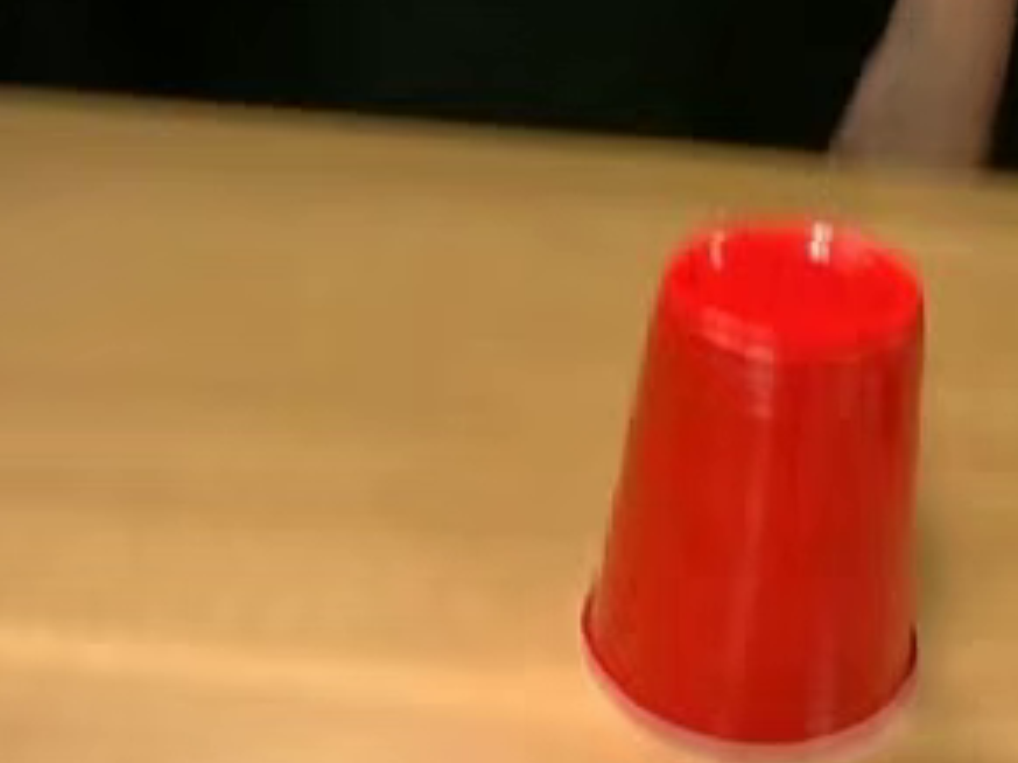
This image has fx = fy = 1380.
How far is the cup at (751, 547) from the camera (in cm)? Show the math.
Actual size ≈ 13.1 cm
Edge pixels: (747, 746), (760, 222)
Size in pixels = √((760 − 747)² + (746 − 222)²) = 524 px
Depth = focal length × actual size ÷ size in pixels = 1380 × 13.1 ÷ 524 = 34.5 cm
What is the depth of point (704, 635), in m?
0.34
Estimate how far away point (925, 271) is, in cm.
56.1
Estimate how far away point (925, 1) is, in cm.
65.7
